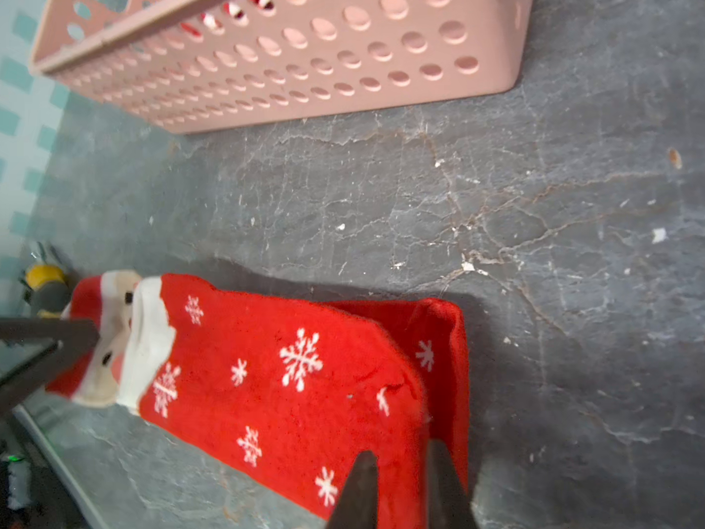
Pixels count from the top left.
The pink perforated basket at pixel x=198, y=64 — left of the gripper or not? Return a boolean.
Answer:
True
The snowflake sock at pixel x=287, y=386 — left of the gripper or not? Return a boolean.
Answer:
True
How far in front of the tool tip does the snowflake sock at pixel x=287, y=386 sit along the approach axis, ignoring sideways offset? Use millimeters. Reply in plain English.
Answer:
To be level with the snowflake sock at pixel x=287, y=386, the gripper must still advance 54 millimeters.
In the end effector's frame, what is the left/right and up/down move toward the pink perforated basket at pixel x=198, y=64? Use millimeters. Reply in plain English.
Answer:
The in-plane displacement from the gripper axis to the pink perforated basket at pixel x=198, y=64 amounts to 97 millimeters to the left and 106 millimeters up.
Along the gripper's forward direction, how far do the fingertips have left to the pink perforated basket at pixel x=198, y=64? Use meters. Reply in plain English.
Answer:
Along the gripper's pointing direction, the pink perforated basket at pixel x=198, y=64 lies ahead of the fingertips by 0.125 meters.
